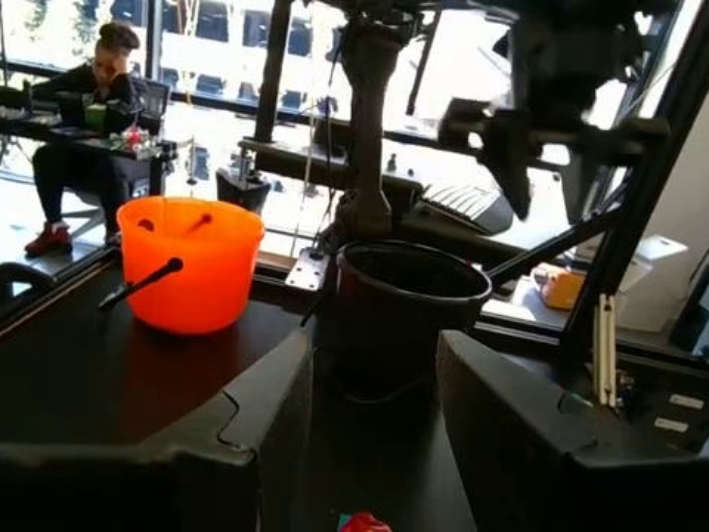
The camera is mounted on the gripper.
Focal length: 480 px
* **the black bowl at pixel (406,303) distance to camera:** 48.0 cm
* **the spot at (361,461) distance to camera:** 44.4 cm
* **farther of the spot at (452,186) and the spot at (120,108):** the spot at (120,108)
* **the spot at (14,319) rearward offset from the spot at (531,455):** 45.0 cm
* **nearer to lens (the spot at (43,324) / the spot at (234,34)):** the spot at (43,324)
